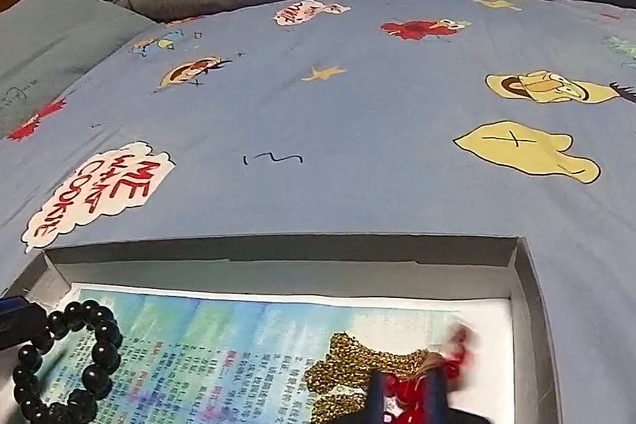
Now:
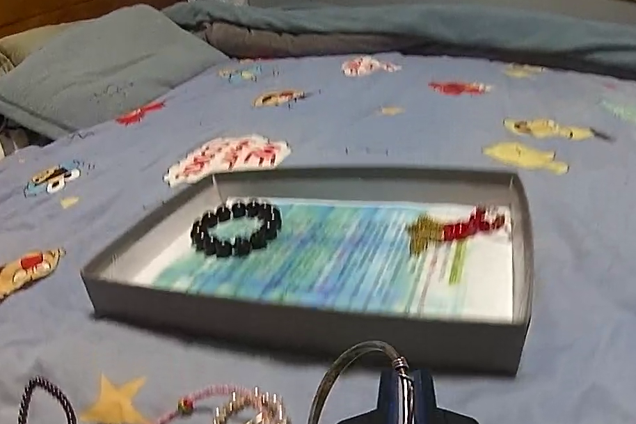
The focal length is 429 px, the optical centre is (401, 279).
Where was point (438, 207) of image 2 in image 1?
[369, 312]
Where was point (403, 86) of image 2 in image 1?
[349, 33]
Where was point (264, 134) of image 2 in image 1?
[149, 139]
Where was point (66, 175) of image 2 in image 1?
out of view
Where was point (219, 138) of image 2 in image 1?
[96, 155]
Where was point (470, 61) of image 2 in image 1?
out of view
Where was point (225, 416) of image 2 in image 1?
out of view
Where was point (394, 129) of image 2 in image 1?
[321, 109]
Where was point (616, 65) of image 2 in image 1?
out of view
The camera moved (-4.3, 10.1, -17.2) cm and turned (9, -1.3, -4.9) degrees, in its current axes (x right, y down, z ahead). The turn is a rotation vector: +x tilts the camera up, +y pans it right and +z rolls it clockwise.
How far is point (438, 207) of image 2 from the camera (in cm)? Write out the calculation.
In image 1: (369, 312)
Lens distortion: small
Corrected for the turn = (369, 312) rotated by (-9, 1.3, 4.9) degrees = (372, 378)
Shift in y = 378 - 207 = 171 px
Pixels from centre = 378 - 279 = 99 px
Depth = (focal length * move down - pixels from centre * move ahead) / shift = (429 * 10.1 - 99 * (-17.2)) / 171 = (4332.9 - (-1702.8)) / 171 = 6035.7 / 171 = 35.3 cm
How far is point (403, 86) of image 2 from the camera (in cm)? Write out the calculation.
In image 1: (349, 33)
Lens distortion: too large to triangulate
Depth by eye ≈ 77.2 cm
